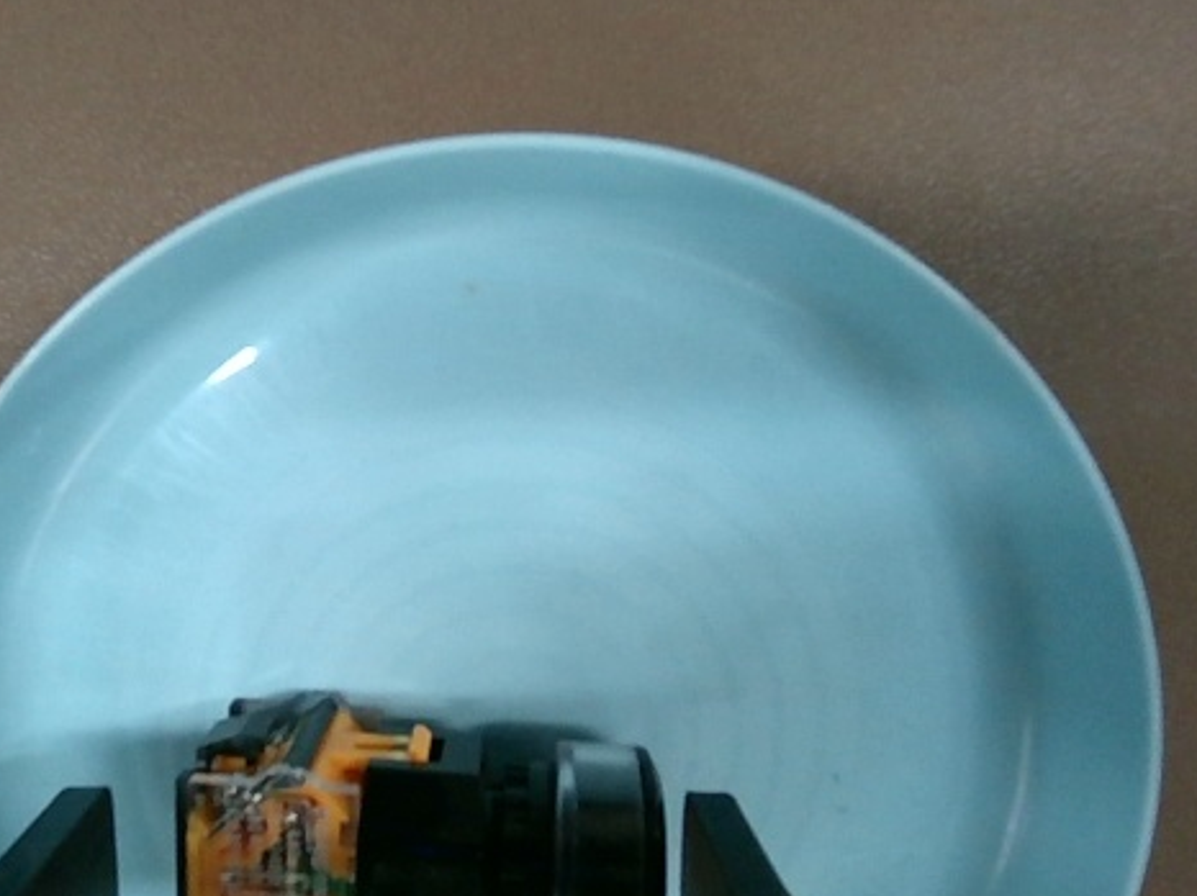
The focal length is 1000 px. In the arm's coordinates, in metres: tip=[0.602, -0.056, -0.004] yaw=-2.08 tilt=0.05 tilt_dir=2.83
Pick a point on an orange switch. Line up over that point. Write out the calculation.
Orange switch: at (401, 874)
Going straight down, the gripper lands at: (397, 849)
Error right in the image ≈ 0.003 m
Error up in the image ≈ 0.012 m, after correcting for the viewing angle (in raw pixels, the point is below the landing spot)
Image right, in the arm's axes = (cos(yaw), sin(yaw)) = (cos(-2.08), sin(-2.08)) = (-0.487, -0.873)
Image up, in the arm's axes = (-sin(yaw), cos(yaw)) = (0.873, -0.487)
Move = error right × image right + error up × image up = 0.003 × (-0.487, -0.873) + 0.012 × (0.873, -0.487) = (0.009, -0.008) m
Goal = tip + move = (0.602, -0.056) + (0.009, -0.008) = (0.611, -0.064) m
Distance to move = √(0.009² + (-0.008)²) = 0.012 m
Lined up already (within 0.02 m)? 0.012 < 0.02, so yes
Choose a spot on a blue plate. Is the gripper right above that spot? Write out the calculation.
Blue plate: at (530, 360)
Going straight down, the gripper lands at: (397, 849)
Error right in the image ≈ 0.023 m
Error up in the image ≈ 0.080 m
Image right, in the arm's axes = (cos(yaw), sin(yaw)) = (cos(-2.08), sin(-2.08)) = (-0.487, -0.873)
Image up, in the arm's axes = (-sin(yaw), cos(yaw)) = (0.873, -0.487)
Move = error right × image right + error up × image up = 0.023 × (-0.487, -0.873) + 0.080 × (0.873, -0.487) = (0.059, -0.059) m
Goal = tip + move = (0.602, -0.056) + (0.059, -0.059) = (0.661, -0.115) m
Distance to move = √(0.059² + (-0.059)²) = 0.083 m
Lined up (within 0.02 m)? 0.083 ≥ 0.02, so no
